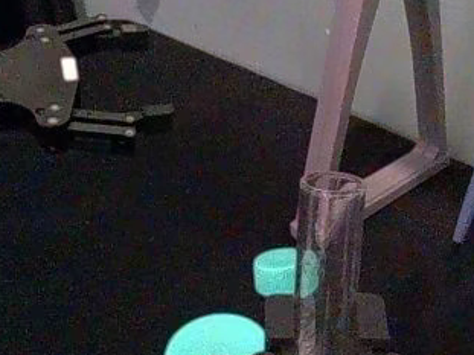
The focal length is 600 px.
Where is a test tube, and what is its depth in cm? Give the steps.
Location: (339, 258)
Opposite edges: (294, 301), (353, 304)
Span in pixels = sqrt((353 - 294)^2 + (304 - 301)^2) = 59 px
Physical span: about 1.4 cm
Distance = focal length * physical span / span in pixels = 600 * 1.4 / 59 = 14.2 cm
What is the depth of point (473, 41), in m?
0.48
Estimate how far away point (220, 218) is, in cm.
45.2
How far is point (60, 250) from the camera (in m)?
0.42
